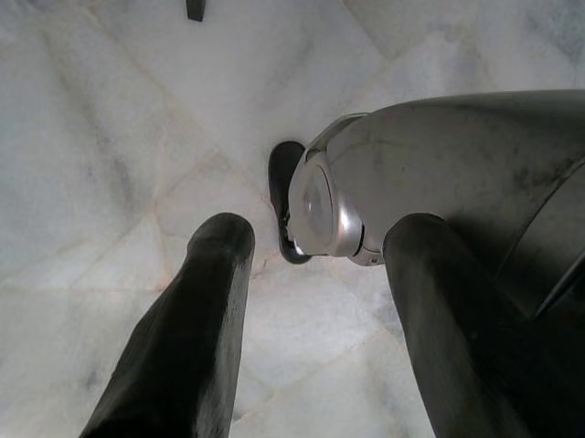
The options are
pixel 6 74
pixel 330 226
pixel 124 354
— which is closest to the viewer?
pixel 124 354

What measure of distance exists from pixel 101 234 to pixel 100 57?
0.836 ft

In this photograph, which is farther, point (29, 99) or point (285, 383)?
point (285, 383)

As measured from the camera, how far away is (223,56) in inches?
20.33

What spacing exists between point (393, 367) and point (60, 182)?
23.94 inches

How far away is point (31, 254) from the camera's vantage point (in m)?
0.547

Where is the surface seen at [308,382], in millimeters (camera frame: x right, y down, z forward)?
(24, 273, 620)

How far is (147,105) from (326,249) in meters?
0.406

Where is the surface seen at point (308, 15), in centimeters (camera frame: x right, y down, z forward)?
(2.0, -29.6, 51.5)

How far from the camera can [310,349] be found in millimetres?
609

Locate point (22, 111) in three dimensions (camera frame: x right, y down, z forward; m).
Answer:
(-0.387, -0.159, 0.511)

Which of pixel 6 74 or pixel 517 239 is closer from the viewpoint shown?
pixel 517 239

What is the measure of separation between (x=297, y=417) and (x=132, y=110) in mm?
566

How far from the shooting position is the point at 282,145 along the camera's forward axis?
21.31 inches

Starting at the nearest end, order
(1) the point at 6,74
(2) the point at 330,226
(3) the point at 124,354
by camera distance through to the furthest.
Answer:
(3) the point at 124,354 → (2) the point at 330,226 → (1) the point at 6,74

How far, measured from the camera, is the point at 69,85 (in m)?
0.508

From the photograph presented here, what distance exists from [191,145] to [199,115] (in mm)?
45

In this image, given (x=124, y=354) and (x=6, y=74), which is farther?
(x=6, y=74)

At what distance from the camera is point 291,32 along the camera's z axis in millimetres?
518

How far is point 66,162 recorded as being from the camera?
529mm

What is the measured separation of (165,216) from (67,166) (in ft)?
0.523

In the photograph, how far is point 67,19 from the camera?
1.612 feet

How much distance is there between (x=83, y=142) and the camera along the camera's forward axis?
1.724 ft
